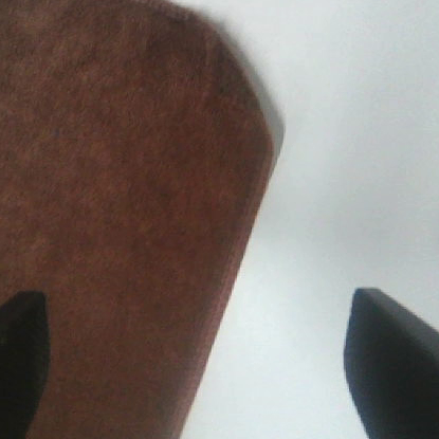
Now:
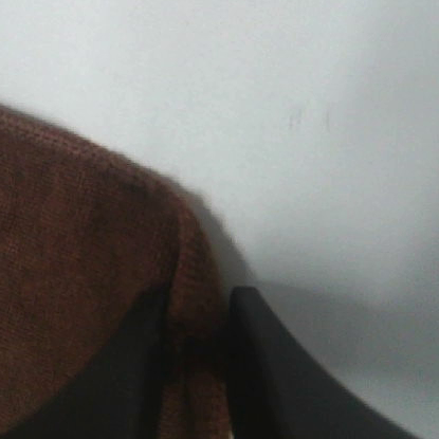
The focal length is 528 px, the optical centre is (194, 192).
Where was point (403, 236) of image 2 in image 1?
[354, 41]
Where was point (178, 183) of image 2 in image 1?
[204, 17]
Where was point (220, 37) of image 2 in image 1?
out of view
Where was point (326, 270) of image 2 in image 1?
[302, 70]
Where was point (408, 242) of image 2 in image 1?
[357, 45]
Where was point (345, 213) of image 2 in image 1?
[316, 29]
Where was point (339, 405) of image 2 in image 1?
on the gripper
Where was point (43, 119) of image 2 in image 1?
out of view
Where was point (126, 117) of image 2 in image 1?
out of view
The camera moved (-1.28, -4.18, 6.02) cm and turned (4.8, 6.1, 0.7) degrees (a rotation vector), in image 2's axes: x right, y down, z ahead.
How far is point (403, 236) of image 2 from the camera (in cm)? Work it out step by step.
Same point in image 1: (354, 41)
Lens distortion: small
Corrected for the turn = (354, 41) rotated by (-4.8, -6.1, -0.7) degrees = (290, 90)
Disparity in y = 90 - 236 = -146 px
Pixels from centre = 90 - 192 = -102 px
Depth = (focal length * move down - pixels from centre * move ahead) / disparity = (528 * (-4.18) - (-102) * 6.02) / (-146) = (-2207.04 - (-614.04)) / (-146) = -1593 / (-146) = 10.9 cm
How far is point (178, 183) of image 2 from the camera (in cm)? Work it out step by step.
Same point in image 1: (204, 17)
Lens distortion: small
Corrected for the turn = (204, 17) rotated by (-4.8, -6.1, -0.7) degrees = (146, 65)
Disparity in y = 65 - 183 = -118 px
Pixels from centre = 65 - 192 = -127 px
Depth = (focal length * move down - pixels from centre * move ahead) / disparity = (528 * (-4.18) - (-127) * 6.02) / (-118) = (-2207.04 - (-764.54)) / (-118) = -1442.5 / (-118) = 12.2 cm
